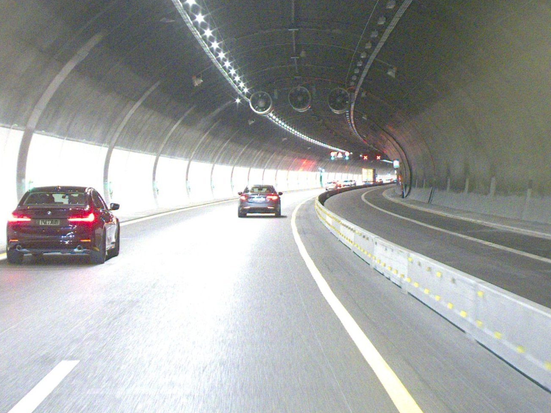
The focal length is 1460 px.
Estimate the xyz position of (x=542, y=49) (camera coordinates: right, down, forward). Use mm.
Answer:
(7929, -4621, 43494)

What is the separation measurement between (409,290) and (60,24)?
59.7 feet

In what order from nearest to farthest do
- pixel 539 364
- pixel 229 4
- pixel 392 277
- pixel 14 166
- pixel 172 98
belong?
pixel 539 364 < pixel 392 277 < pixel 14 166 < pixel 229 4 < pixel 172 98

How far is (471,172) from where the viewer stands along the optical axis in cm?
7815

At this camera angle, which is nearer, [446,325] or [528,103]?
[446,325]

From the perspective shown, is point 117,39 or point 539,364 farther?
point 117,39

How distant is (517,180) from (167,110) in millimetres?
18802

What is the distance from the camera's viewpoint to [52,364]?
486 inches

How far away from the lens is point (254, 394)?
34.9 feet

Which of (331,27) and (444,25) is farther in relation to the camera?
(331,27)

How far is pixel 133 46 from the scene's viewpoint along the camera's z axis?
1900 inches

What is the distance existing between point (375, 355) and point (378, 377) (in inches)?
57.7

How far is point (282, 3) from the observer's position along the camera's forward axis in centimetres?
5396

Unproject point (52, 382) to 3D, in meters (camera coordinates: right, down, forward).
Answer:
(-1.71, 1.34, 11.15)

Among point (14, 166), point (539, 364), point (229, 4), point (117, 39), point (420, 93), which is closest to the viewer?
point (539, 364)

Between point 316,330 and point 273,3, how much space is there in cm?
3976

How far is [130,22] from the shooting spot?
43.8 m

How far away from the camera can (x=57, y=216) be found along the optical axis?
2555 cm

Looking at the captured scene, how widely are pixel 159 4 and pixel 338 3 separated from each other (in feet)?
38.6

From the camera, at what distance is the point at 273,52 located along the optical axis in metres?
73.8

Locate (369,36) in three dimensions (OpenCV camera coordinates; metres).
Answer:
(4.13, -7.40, 63.97)

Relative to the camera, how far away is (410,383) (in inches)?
439

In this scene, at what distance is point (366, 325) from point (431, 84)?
57137 millimetres
